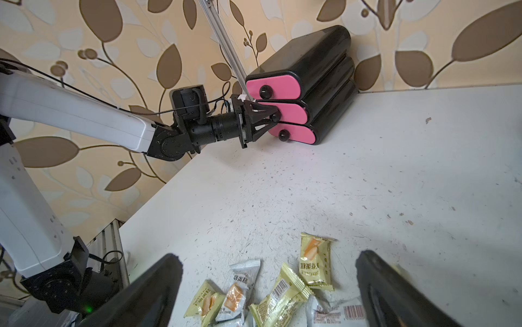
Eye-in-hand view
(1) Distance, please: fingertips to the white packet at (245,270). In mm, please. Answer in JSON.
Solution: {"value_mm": 250}
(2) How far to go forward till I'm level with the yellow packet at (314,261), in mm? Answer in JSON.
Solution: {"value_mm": 111}
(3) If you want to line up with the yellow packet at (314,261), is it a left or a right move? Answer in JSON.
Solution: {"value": "right"}
